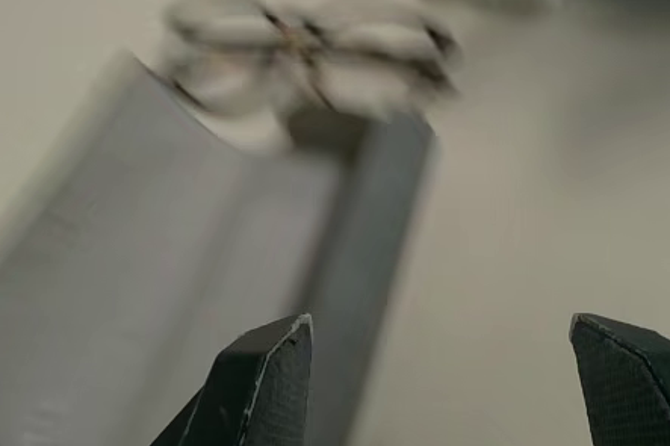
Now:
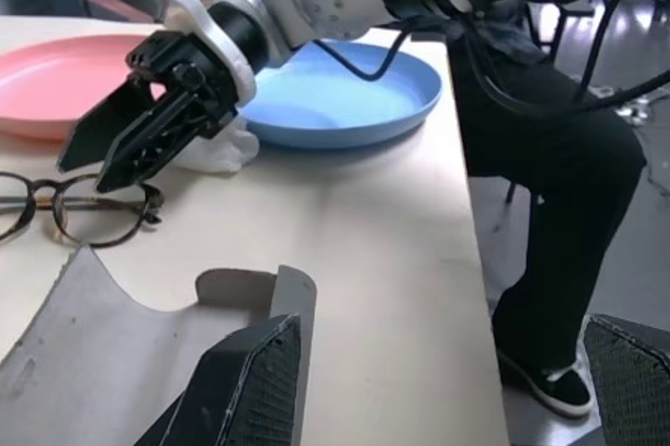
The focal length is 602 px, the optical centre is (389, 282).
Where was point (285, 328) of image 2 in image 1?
on the gripper
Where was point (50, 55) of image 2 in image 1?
out of view
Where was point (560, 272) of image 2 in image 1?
out of view
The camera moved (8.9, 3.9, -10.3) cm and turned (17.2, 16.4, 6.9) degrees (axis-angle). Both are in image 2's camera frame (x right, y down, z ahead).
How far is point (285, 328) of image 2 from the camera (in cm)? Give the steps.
Match in image 1: it moves with the camera, so can't triangulate
Estimated depth ≈ 9.4 cm
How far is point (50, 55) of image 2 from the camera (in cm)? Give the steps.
Match in image 1: out of view, so can't triangulate
Estimated depth ≈ 55.2 cm
